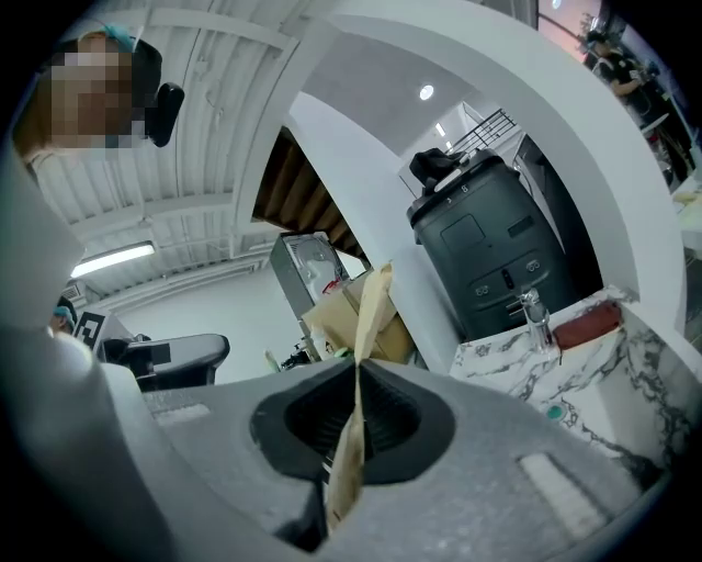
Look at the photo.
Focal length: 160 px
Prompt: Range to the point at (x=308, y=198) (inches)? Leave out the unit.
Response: 81.5

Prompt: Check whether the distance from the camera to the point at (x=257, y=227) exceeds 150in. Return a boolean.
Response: false

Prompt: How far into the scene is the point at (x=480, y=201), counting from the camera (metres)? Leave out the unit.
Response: 0.540

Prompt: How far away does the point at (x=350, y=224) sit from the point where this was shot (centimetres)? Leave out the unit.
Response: 89.2

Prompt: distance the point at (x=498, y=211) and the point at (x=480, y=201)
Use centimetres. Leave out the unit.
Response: 8.0

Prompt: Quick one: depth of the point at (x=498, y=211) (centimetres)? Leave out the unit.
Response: 50.7

